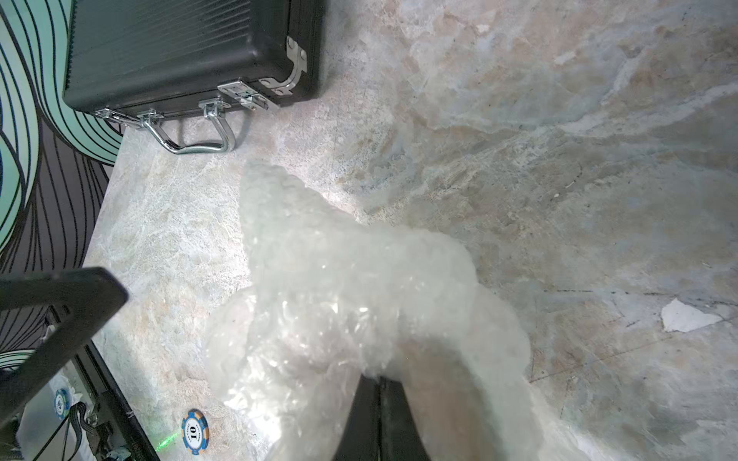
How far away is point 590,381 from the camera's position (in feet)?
0.473

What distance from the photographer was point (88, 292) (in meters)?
0.098

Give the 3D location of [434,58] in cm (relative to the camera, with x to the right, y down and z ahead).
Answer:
(4.3, -11.5, 18.8)

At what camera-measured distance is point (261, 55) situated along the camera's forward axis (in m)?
0.174

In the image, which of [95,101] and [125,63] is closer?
[125,63]

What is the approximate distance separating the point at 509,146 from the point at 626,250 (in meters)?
0.082

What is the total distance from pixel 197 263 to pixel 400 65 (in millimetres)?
274

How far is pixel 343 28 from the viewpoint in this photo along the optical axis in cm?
22.0

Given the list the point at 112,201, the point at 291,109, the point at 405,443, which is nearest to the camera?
the point at 405,443

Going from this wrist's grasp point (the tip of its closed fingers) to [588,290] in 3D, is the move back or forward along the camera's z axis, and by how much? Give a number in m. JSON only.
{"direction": "forward", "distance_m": 0.051}

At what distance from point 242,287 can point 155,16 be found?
229 millimetres

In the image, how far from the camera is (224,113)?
0.787 feet

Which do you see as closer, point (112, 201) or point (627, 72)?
point (627, 72)

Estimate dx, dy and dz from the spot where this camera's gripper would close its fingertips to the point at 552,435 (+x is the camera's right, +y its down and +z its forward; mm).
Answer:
(99, 59, 51)

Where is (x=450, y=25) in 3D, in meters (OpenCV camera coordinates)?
(0.054, -0.135, 0.185)

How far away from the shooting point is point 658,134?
13.8cm

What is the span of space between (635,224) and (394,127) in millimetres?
155

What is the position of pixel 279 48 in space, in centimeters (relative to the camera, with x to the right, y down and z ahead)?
(-6.6, -11.5, 17.8)

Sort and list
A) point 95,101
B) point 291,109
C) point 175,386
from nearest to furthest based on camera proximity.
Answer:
1. point 291,109
2. point 95,101
3. point 175,386

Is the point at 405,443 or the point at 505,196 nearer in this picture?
the point at 405,443

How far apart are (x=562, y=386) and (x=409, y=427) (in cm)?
13.5

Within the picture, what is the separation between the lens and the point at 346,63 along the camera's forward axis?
0.710 ft

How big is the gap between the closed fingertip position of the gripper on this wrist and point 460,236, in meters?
0.107

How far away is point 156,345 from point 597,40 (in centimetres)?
49.0

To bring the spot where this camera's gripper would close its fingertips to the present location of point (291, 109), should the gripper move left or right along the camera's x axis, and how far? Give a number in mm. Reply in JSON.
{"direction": "left", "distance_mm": 76}

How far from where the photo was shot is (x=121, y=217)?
1.128 ft

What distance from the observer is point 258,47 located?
0.172 metres
